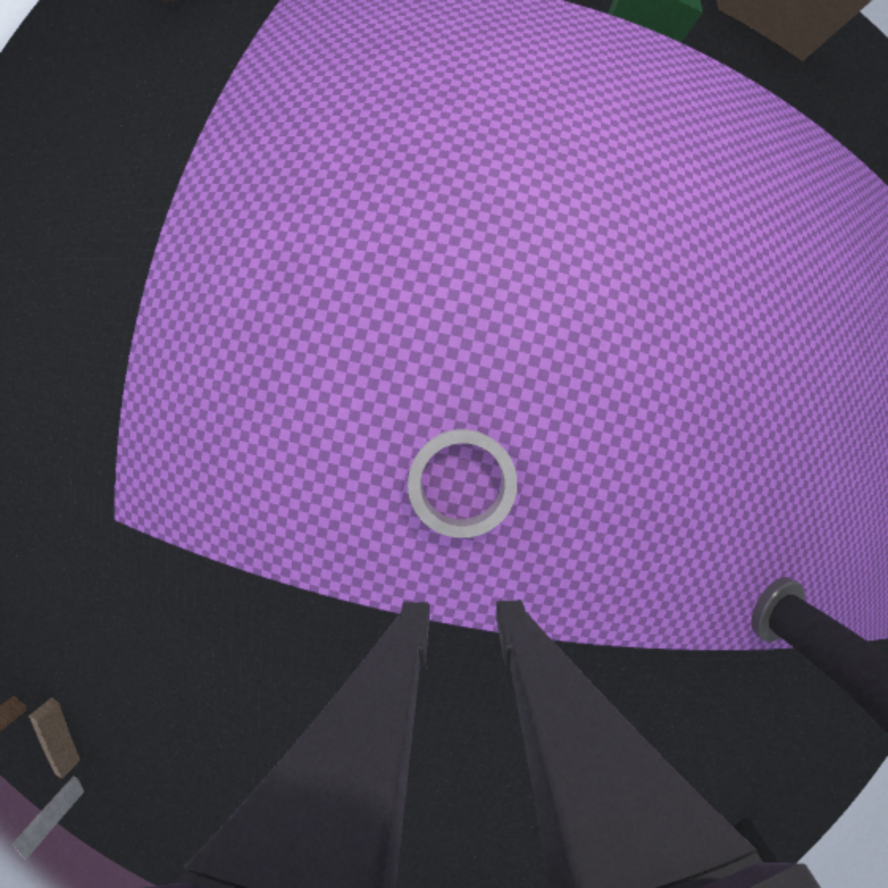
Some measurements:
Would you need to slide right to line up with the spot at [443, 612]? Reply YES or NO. NO
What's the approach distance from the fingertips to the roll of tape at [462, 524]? about 23.2 centimeters
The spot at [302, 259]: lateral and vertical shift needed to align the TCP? 15.4 centimeters to the left, then 21.9 centimeters up
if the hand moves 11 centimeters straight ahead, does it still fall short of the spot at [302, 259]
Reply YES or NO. YES
